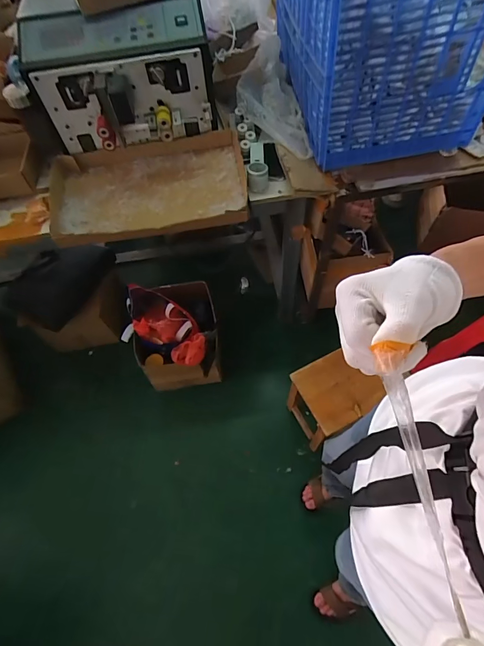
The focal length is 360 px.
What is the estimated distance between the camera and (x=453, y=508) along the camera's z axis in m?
0.300

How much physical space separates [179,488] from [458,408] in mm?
1108

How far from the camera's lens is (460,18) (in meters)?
0.700

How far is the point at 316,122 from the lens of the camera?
2.976 feet

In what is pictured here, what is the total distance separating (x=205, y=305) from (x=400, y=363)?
117.7cm

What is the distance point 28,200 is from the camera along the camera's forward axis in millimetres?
957

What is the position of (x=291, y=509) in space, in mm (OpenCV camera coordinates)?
(163, 616, 1200)

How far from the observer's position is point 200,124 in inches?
36.46

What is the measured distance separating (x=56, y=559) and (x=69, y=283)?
932mm

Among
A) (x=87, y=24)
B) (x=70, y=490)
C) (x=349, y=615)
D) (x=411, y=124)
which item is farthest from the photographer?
(x=70, y=490)

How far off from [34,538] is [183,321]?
2.837ft

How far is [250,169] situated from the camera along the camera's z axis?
0.941 metres

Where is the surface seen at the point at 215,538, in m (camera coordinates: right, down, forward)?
(-0.086, 0.695, 1.174)

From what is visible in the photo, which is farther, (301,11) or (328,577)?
(328,577)

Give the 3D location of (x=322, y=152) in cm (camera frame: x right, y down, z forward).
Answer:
(20.5, -43.4, 92.6)

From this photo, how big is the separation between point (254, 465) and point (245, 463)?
3.2 centimetres

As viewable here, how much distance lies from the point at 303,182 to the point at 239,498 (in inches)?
39.95

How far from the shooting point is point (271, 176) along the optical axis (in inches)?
38.20

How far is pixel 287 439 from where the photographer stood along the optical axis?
1.287m

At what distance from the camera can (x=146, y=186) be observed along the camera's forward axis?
0.964 meters

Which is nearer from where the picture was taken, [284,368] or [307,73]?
[307,73]

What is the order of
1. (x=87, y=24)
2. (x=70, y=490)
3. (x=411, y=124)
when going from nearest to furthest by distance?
(x=87, y=24), (x=411, y=124), (x=70, y=490)

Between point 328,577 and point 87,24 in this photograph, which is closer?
point 87,24
